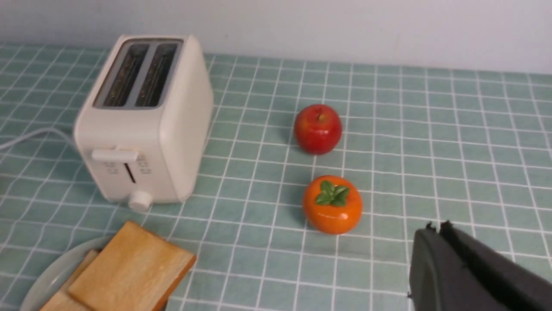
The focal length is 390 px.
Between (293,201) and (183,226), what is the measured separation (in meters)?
0.174

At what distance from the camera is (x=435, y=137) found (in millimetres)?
683

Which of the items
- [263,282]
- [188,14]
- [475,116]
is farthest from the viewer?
[188,14]

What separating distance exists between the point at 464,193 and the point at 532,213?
95mm

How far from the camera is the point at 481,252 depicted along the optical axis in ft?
0.307

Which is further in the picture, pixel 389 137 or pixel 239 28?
pixel 239 28

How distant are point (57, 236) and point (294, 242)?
14.55 inches

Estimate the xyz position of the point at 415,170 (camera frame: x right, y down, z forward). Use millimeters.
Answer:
(215, 13, 640)

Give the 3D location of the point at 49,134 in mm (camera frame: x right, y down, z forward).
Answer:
(-445, -52, 746)

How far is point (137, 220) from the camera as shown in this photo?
616mm

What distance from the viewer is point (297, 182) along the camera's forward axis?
640mm

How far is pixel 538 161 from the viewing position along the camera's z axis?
2.078 ft

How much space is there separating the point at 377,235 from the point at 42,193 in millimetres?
554

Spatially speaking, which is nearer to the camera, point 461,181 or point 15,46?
point 461,181

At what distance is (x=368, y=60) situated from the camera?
81.4 cm

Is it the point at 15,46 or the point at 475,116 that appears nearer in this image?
the point at 475,116

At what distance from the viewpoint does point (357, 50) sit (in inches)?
31.49

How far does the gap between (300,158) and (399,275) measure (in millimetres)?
250

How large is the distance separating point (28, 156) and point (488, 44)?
0.871 meters

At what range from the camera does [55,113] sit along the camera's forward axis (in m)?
0.774

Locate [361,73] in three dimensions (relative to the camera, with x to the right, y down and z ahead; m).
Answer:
(0.158, -0.182, 0.803)

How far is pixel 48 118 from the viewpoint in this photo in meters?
0.766

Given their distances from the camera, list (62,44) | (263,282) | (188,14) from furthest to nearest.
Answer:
(62,44) → (188,14) → (263,282)
